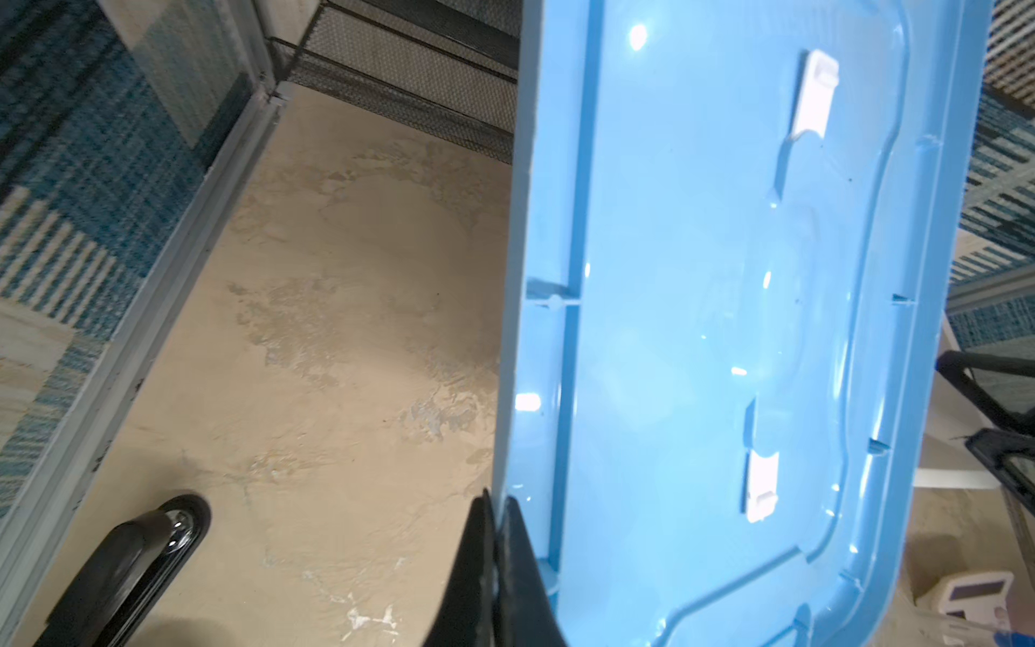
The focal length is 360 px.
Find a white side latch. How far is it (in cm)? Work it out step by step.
Position in the image: (763, 468)
Edges: (760, 519), (763, 457)
Size in pixels = √((763 − 760)² + (519 − 457)²) = 62 px
Physical size ≈ 2.7 cm
Depth = focal length × physical size ÷ size in pixels = 360 × 2.7 ÷ 62 = 15.7 cm
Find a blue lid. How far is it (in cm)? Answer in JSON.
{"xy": [728, 273], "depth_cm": 12.9}
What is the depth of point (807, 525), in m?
0.173
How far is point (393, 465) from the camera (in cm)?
34.6
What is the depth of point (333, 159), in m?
0.440
